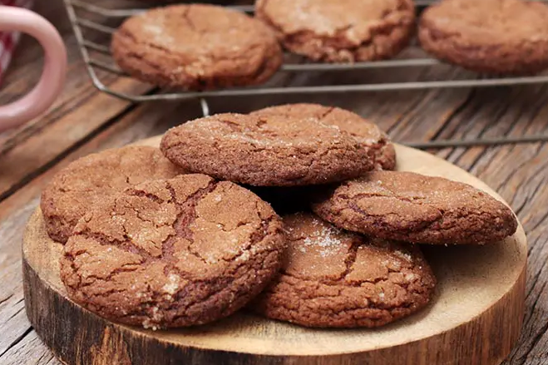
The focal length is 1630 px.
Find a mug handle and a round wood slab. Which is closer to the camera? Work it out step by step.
Mug handle: pixel (49, 69), depth ≈ 71.5 cm
Round wood slab: pixel (288, 352), depth ≈ 54.6 cm
Comparison: 54.6 < 71.5
Closer to the camera: round wood slab
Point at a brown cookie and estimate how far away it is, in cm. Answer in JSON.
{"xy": [172, 253], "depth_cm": 56.0}
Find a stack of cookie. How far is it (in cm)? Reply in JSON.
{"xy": [259, 224], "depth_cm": 56.3}
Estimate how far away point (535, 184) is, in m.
0.721
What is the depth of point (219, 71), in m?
0.729
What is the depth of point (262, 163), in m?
0.575
